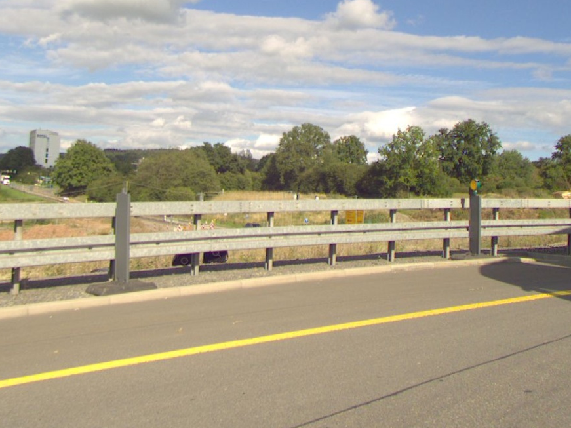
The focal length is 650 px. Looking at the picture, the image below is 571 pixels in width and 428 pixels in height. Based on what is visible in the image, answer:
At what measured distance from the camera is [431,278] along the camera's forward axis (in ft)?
32.4

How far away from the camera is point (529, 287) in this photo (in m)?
9.23

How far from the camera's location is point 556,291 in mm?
8975

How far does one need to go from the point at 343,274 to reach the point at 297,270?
2.40ft

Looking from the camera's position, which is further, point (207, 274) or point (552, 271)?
point (552, 271)

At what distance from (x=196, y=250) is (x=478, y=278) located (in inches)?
169

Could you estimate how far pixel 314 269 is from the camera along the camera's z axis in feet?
33.0

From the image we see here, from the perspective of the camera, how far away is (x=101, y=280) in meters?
8.81

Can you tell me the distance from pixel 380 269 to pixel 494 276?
1.75 m

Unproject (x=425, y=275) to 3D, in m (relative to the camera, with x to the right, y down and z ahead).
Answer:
(2.15, 0.90, 10.25)

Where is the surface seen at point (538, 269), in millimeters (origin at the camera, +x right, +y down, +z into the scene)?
(4252, 871, 11297)

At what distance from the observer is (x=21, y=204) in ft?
25.1

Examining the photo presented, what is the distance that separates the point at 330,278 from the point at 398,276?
1120 millimetres

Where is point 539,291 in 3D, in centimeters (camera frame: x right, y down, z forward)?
(336, 97, 890)

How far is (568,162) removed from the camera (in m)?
16.9

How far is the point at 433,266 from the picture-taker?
11.4m

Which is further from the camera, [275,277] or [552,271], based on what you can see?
[552,271]

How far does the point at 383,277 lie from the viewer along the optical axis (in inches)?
394

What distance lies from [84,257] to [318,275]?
3594mm

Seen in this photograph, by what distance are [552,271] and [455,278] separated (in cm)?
222
